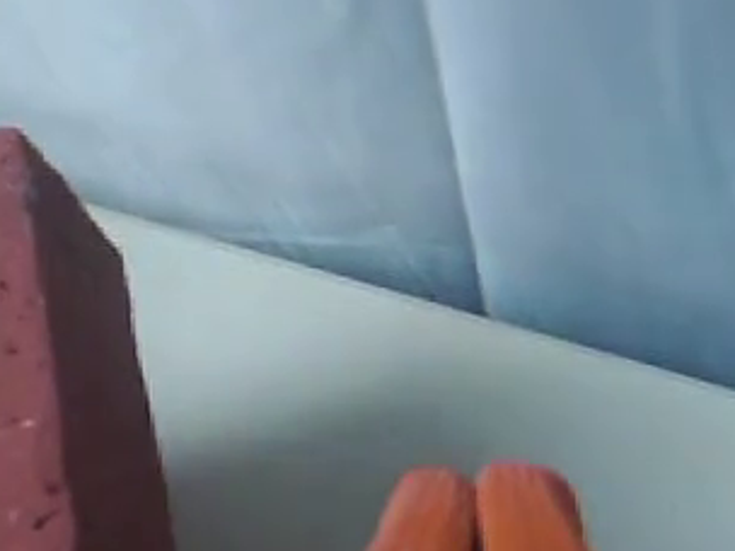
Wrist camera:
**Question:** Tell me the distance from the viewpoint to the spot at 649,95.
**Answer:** Around 21.9 centimetres.

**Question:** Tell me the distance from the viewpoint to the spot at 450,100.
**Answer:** Around 24.6 centimetres.

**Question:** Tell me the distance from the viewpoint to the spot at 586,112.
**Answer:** Around 23.1 centimetres.

